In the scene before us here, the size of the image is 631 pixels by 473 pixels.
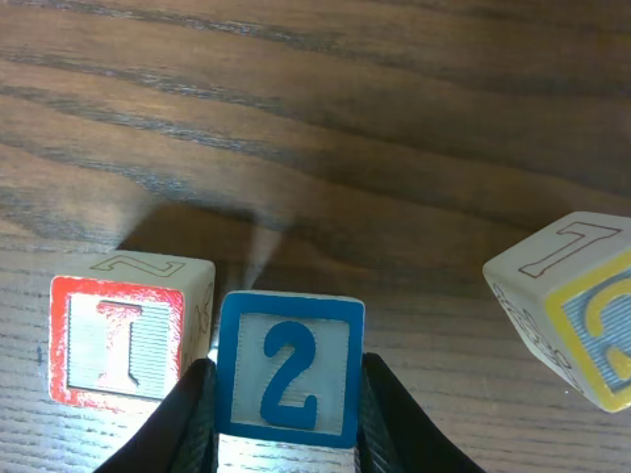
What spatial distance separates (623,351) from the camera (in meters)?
0.091

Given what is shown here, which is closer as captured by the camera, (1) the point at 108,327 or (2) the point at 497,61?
(1) the point at 108,327

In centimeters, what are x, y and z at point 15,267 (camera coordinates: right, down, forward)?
(-8.7, 0.9, 11.6)

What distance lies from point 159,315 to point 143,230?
0.038 metres

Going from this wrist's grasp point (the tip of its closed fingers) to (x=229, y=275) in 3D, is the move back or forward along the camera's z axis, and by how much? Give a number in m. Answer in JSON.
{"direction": "forward", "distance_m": 0.023}

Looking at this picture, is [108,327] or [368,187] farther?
[368,187]

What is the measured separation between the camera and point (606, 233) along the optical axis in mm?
96

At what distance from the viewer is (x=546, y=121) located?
0.374 feet

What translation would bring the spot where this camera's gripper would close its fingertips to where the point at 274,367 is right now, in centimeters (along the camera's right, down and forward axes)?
(0.0, -0.9, -1.1)

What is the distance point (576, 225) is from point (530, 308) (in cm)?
2.8

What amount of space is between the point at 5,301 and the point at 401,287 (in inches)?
4.52

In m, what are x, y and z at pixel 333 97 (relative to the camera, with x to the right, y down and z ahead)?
(0.004, -0.036, 0.112)

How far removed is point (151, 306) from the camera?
0.283ft

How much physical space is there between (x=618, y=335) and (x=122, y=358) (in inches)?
4.00

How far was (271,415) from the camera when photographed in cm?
8.2

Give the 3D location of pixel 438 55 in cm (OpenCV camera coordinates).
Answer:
(3.1, -4.6, 11.1)

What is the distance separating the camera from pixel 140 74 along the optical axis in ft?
0.361

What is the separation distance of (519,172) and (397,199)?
3.2cm

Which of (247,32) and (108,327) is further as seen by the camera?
(247,32)

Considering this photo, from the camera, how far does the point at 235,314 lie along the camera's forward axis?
8.5cm

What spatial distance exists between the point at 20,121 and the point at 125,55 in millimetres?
35

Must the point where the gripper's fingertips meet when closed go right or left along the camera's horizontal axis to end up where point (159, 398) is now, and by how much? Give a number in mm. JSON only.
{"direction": "left", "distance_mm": 25}

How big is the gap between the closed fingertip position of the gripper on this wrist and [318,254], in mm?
39

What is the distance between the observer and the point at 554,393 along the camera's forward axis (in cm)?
12.5

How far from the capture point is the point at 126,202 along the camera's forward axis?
115 mm
